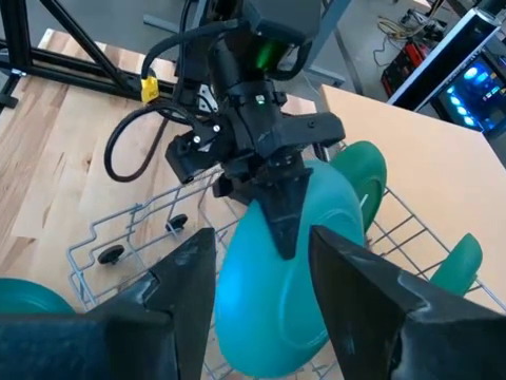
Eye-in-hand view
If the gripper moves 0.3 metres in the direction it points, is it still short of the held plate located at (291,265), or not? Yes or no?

no

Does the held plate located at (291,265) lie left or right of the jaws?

right

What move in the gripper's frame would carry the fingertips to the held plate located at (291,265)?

right 0.047 metres, down 0.117 metres and forward 0.166 metres

